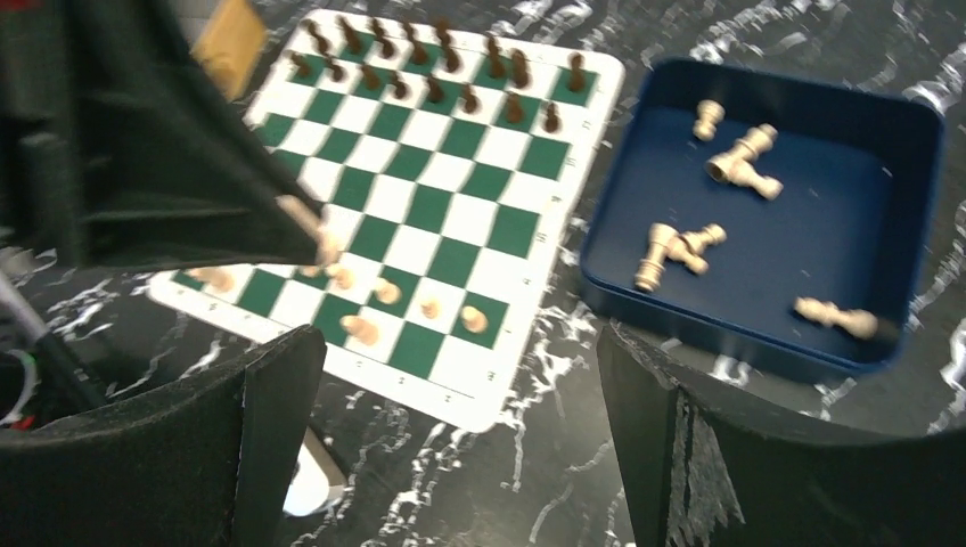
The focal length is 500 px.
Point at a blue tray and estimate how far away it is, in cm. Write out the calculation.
Location: (826, 244)
Edge pixels: (728, 353), (794, 78)
Span in the image = √((794 − 728)² + (353 − 78)²) = 283 px
Physical span ≈ 19.2 cm
Distance from the camera = focal length × physical span ÷ span in the image = 500 × 19.2 ÷ 283 = 33.9 cm
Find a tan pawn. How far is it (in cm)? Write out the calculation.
Location: (709, 108)
Edge pixels: (697, 137), (715, 101)
Span in the image = √((715 − 697)² + (137 − 101)²) = 40 px
Physical span ≈ 3.1 cm
Distance from the camera = focal length × physical span ÷ span in the image = 500 × 3.1 ÷ 40 = 38.8 cm
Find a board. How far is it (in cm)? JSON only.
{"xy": [448, 185], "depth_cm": 41.3}
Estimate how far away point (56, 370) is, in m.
0.42
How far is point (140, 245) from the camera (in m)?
0.18
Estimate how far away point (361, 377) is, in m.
0.37
